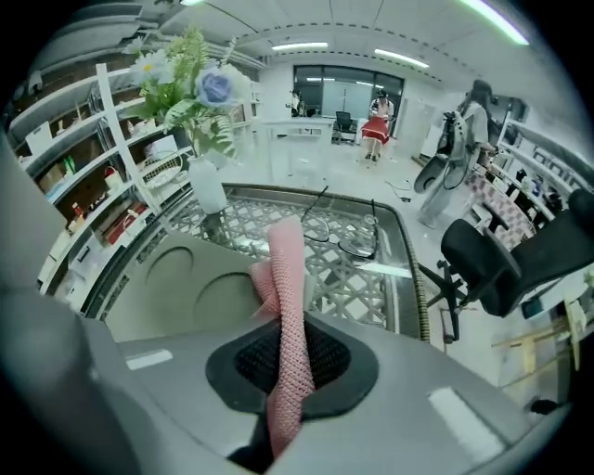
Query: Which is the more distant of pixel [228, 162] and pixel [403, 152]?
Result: pixel [403, 152]
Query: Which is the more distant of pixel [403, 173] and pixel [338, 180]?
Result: pixel [403, 173]
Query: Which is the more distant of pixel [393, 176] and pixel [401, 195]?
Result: pixel [393, 176]
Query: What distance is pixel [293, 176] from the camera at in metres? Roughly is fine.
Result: approximately 1.9m
